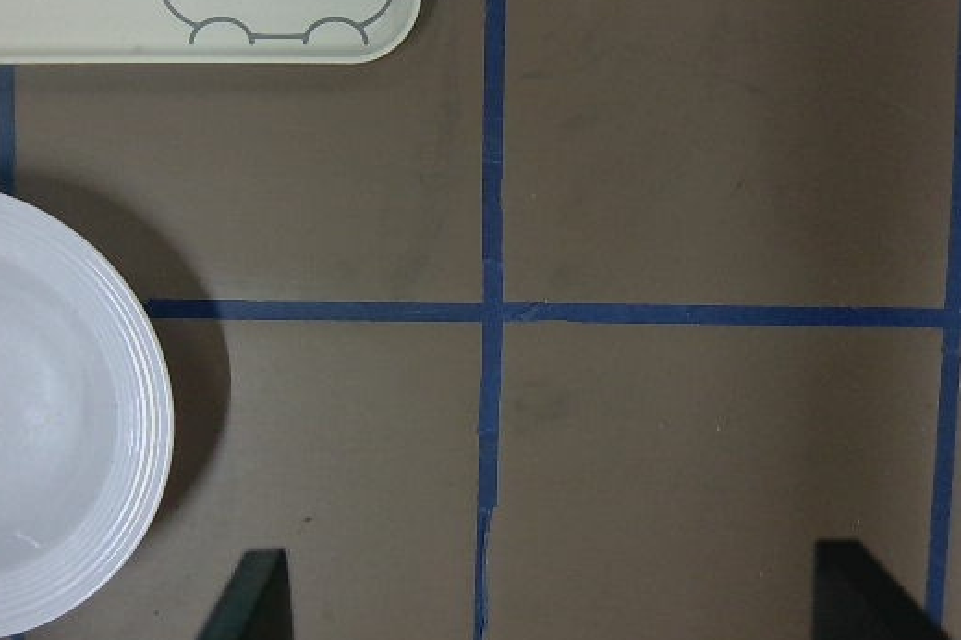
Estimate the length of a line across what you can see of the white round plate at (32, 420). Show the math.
True span ≈ 20.5 cm
Opposite edges: (30, 208), (30, 627)
Span in pixels = 627 - 208 = 419 px
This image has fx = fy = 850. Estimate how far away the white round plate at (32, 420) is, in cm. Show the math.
Distance from the camera = focal length * true span / span in pixels = 850 * 20.5 / 419 = 41.6 cm
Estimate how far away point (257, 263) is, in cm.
42.8
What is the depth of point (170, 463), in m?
0.435
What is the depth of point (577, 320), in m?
0.433
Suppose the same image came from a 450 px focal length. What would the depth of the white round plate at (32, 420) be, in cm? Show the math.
Distance from the camera = focal length * true span / span in pixels = 450 * 20.5 / 419 = 22.0 cm
